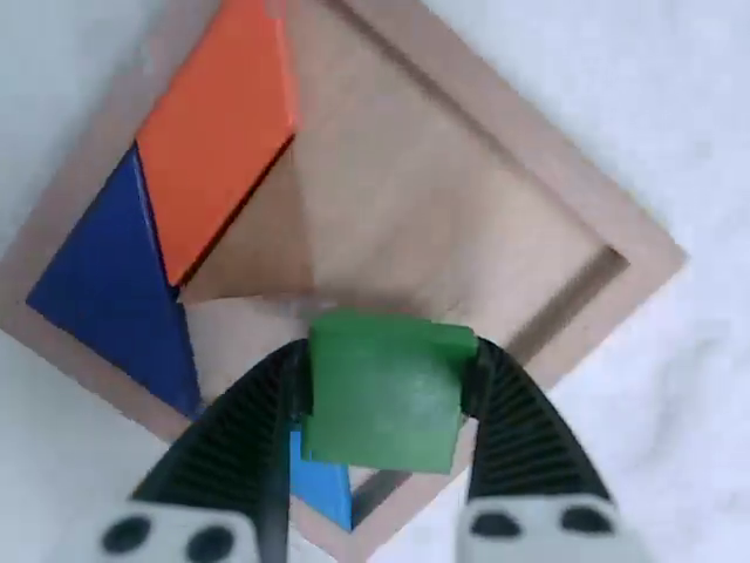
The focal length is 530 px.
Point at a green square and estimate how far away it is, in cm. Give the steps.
Location: (387, 370)
Edge pixels: (382, 468), (395, 315)
Apparent size = sqrt((395 - 382)^2 + (468 - 315)^2) = 154 px
Actual size: about 3.8 cm
Distance from the camera = focal length * actual size / apparent size = 530 * 3.8 / 154 = 13.1 cm
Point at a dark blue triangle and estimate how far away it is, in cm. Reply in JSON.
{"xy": [102, 287], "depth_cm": 12.8}
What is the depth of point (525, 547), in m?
0.069
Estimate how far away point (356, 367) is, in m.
0.120
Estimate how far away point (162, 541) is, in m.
0.070
